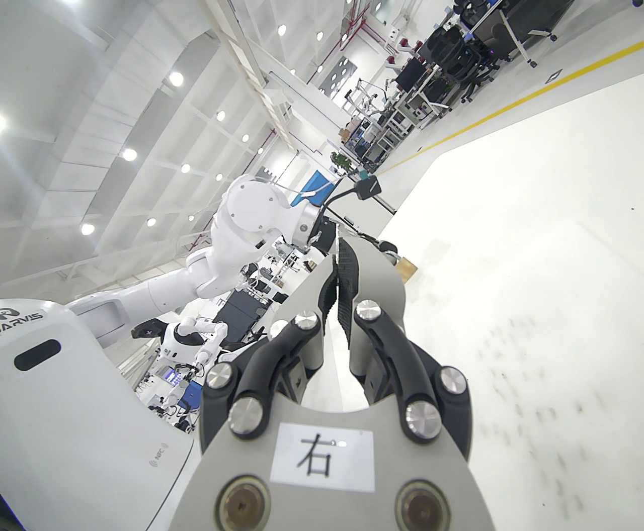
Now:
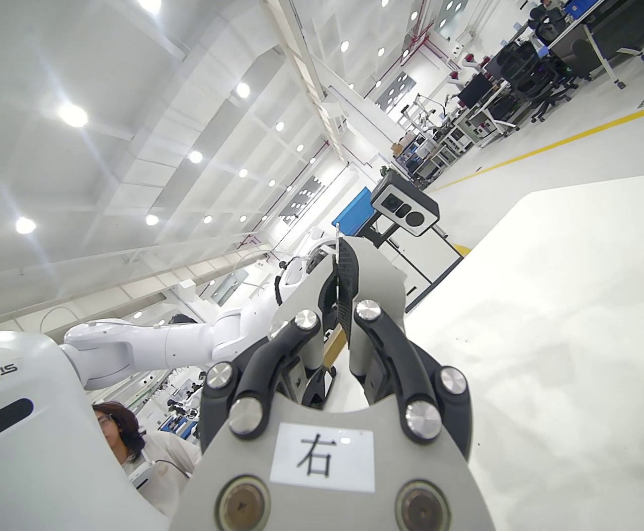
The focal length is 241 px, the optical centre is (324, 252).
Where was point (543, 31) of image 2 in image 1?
[467, 16]
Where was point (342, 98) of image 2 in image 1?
[285, 84]
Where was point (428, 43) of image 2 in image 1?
[365, 27]
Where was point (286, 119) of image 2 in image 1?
[227, 108]
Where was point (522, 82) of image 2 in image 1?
[451, 66]
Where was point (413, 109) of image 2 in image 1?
[356, 94]
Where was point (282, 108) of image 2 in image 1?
[225, 96]
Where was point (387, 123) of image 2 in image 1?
[332, 109]
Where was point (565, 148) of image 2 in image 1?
[487, 124]
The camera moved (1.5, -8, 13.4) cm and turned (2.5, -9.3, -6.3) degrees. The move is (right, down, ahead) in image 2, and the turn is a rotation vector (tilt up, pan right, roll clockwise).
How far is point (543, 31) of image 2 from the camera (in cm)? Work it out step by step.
Same point in image 1: (467, 16)
Lens distortion: too large to triangulate
Depth by eye ≈ 275.2 cm
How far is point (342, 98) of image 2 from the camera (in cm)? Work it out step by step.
Same point in image 1: (285, 84)
Lens distortion: small
Corrected for the turn = (285, 84) rotated by (-2.5, 9.3, 6.3) degrees = (342, 99)
Disparity in y = 99 − 98 = 1 px, too small to triangulate
Depth by eye ≈ 483.0 cm
